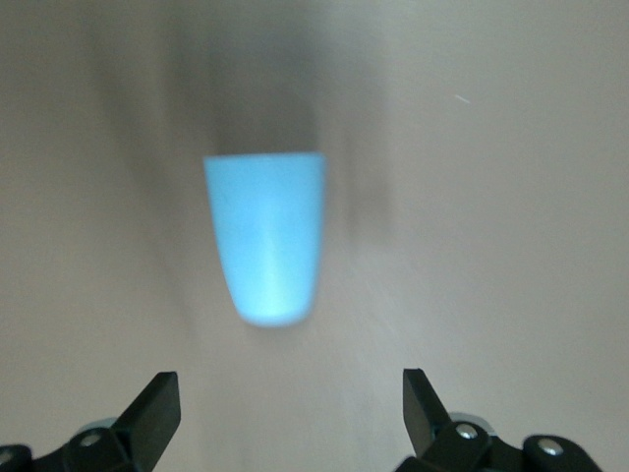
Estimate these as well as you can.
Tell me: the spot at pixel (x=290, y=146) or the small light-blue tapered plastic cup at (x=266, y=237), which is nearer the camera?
small light-blue tapered plastic cup at (x=266, y=237)
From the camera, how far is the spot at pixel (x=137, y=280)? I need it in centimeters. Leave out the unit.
30.2
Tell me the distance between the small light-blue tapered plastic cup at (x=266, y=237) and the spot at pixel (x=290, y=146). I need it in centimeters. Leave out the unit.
9.0
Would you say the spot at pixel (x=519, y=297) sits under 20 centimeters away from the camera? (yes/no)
no
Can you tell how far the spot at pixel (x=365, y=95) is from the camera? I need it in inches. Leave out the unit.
10.7
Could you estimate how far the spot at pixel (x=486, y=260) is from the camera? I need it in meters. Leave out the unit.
0.282
